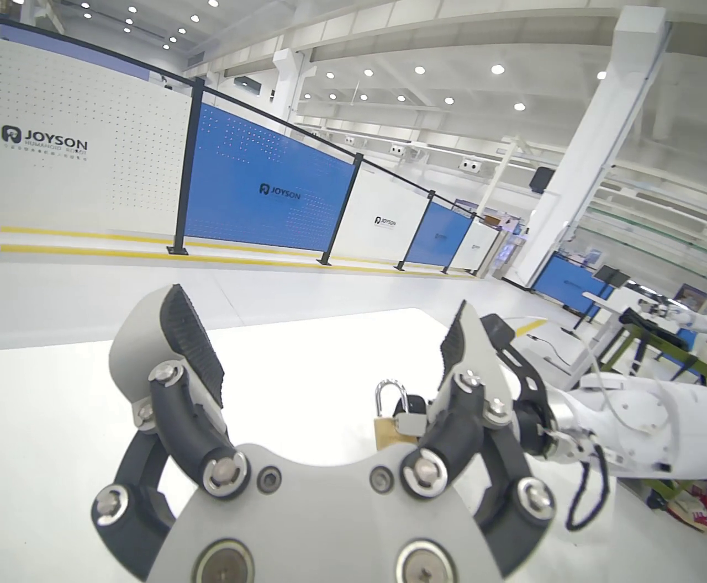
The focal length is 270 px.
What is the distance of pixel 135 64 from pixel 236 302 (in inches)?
57.37

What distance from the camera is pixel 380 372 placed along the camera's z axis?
51.4 cm

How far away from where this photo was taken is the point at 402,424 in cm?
27.6

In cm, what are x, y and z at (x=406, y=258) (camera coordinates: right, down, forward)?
(106.8, -53.8, 390.5)

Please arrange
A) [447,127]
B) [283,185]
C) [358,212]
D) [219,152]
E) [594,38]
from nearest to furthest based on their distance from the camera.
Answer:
[219,152], [283,185], [358,212], [594,38], [447,127]

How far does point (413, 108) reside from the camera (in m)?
6.917

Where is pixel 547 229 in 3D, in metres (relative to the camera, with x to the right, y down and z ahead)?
(3.575, -1.094, 4.282)

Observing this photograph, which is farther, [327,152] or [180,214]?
[327,152]

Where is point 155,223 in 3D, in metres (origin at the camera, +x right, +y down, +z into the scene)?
(-1.267, -0.500, 1.827)

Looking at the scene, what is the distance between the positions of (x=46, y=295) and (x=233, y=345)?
1.389 m

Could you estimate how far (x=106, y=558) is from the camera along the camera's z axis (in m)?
0.180

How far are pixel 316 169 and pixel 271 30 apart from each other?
24.462 feet

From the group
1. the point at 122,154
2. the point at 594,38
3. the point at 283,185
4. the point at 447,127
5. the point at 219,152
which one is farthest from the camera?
the point at 447,127

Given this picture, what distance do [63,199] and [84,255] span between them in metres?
0.354

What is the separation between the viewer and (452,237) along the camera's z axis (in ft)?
14.060

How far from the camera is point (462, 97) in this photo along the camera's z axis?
6473mm

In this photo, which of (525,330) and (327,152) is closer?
(327,152)

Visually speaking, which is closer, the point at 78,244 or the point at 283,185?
the point at 78,244

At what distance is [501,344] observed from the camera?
26.8 centimetres

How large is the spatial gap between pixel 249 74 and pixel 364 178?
24.275 ft

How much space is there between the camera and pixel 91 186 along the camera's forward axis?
1.509 m

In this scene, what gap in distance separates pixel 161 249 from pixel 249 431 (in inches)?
78.41

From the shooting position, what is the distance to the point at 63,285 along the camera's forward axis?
124.8 cm
